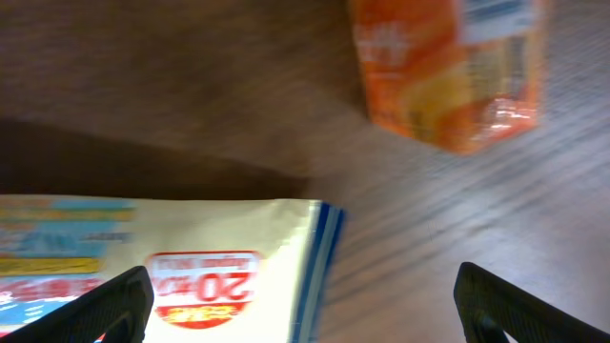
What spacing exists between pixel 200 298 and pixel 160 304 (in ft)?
0.04

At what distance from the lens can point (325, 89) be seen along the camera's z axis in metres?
0.12

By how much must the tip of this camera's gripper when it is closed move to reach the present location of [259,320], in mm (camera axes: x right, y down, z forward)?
(-17, 25, 27)

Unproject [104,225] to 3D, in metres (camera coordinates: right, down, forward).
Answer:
(-0.066, 0.018, 0.101)

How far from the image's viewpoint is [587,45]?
0.429 ft

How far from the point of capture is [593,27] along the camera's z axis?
12.9 cm

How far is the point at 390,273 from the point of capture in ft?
0.49

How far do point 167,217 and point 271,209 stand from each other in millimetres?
37

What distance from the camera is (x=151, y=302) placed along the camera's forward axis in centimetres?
9.5

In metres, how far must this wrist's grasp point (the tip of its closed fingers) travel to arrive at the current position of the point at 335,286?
0.06

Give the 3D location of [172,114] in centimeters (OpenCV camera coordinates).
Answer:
(-5.0, -2.1, 11.4)

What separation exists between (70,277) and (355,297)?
116 mm

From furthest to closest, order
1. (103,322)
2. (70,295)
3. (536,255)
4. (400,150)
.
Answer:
(536,255)
(400,150)
(70,295)
(103,322)

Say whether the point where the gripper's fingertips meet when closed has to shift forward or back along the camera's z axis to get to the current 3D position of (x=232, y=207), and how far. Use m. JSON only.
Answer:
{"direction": "forward", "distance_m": 0.022}

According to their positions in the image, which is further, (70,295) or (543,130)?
(543,130)

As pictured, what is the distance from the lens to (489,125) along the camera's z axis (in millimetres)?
75

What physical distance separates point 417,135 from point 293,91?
2.00 inches

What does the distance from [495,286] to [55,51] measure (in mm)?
151

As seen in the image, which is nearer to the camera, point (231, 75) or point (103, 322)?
point (103, 322)

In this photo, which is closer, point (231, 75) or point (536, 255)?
point (231, 75)

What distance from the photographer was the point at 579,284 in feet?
0.56

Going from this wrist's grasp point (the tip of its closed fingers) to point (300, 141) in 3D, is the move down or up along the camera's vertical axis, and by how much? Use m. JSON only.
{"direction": "up", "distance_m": 0.046}

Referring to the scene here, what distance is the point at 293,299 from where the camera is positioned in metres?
0.13

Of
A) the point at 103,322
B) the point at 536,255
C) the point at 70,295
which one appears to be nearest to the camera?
the point at 103,322

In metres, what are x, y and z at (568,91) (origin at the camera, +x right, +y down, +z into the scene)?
(0.117, -0.036, 0.136)

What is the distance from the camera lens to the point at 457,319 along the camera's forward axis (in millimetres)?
166

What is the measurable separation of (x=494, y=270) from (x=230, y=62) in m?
0.16
